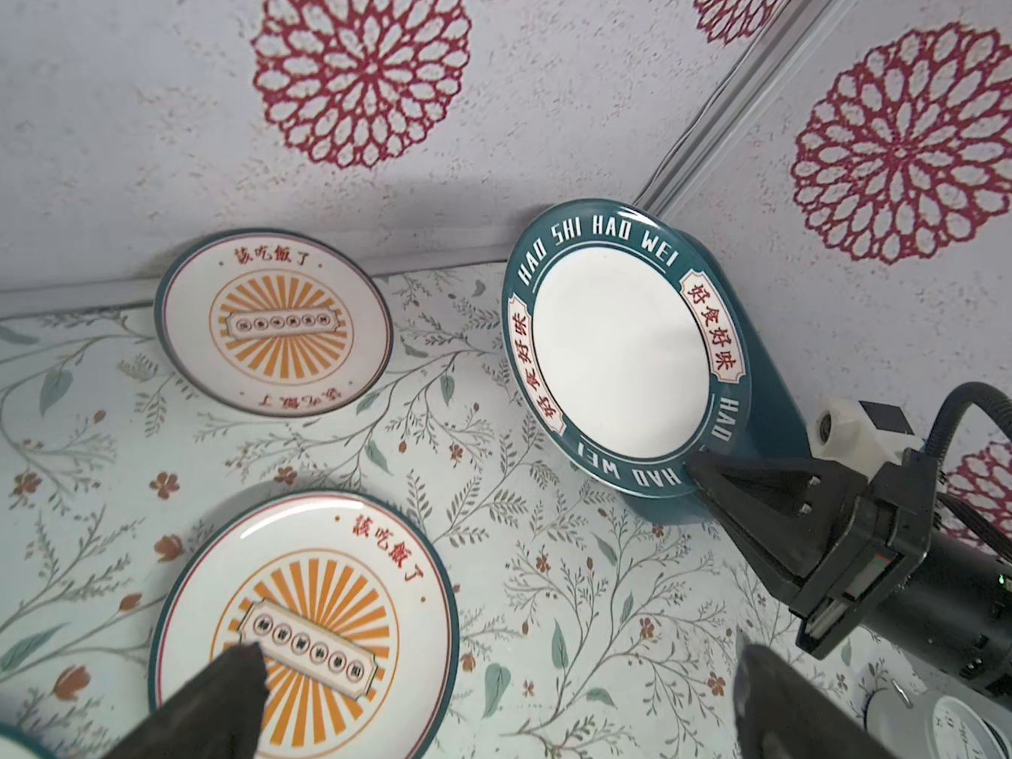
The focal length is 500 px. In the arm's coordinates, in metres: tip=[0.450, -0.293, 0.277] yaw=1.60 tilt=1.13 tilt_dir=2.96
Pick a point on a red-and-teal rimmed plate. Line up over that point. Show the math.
Red-and-teal rimmed plate: pixel (323, 581)
Where the gripper would land: (307, 741)
Error right in the picture ≈ -0.008 m (measured in the arm's xy plane; from this camera angle, the point appears right of the landing spot)
Error up in the picture ≈ 0.085 m
Picture right, in the arm's axes = (cos(yaw), sin(yaw)) = (cos(1.60), sin(1.60)) = (-0.029, 1.000)
Picture up, in the arm's axes = (-sin(yaw), cos(yaw)) = (-1.000, -0.029)
Move = error right · picture right + error up · picture up = -0.008 · (-0.029, 1.000) + 0.085 · (-1.000, -0.029) = (-0.085, -0.010) m
New position = tip + move = (0.450, -0.293) + (-0.085, -0.010) = (0.365, -0.303) m
Distance to move = √((-0.085)² + (-0.010)²) = 0.086 m
Already lined up (within 0.02 m)? 0.086 ≥ 0.02, so no
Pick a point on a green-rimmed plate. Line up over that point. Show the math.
Green-rimmed plate: pixel (622, 315)
Where the gripper would land: (307, 741)
Error right in the picture ≈ 0.133 m
Error up in the picture ≈ 0.212 m
Picture right, in the arm's axes = (cos(yaw), sin(yaw)) = (cos(1.60), sin(1.60)) = (-0.029, 1.000)
Picture up, in the arm's axes = (-sin(yaw), cos(yaw)) = (-1.000, -0.029)
Move = error right · picture right + error up · picture up = 0.133 · (-0.029, 1.000) + 0.212 · (-1.000, -0.029) = (-0.216, 0.127) m
New position = tip + move = (0.450, -0.293) + (-0.216, 0.127) = (0.234, -0.166) m
Distance to move = √((-0.216)² + 0.127²) = 0.251 m
Already lined up (within 0.02 m)? 0.251 ≥ 0.02, so no
